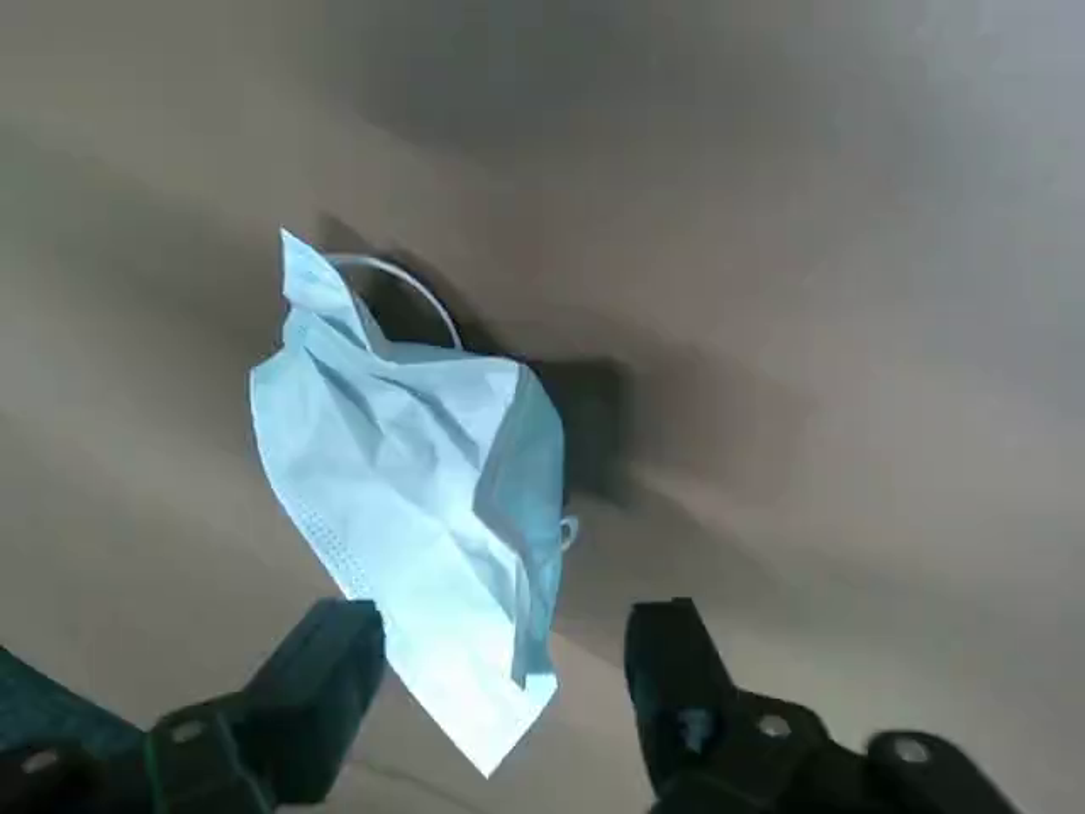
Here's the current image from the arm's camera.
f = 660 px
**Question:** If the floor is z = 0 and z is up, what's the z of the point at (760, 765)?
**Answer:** It's 11.4 centimetres up.

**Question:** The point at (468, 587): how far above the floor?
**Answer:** Its height is 3.0 centimetres.

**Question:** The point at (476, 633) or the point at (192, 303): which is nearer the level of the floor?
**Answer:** The point at (192, 303) is lower.

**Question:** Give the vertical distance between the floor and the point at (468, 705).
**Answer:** Its height is 6.0 centimetres.

